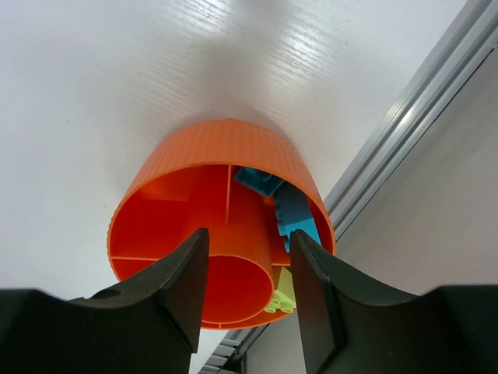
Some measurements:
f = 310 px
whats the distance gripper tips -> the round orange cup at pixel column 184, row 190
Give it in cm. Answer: 12.9 cm
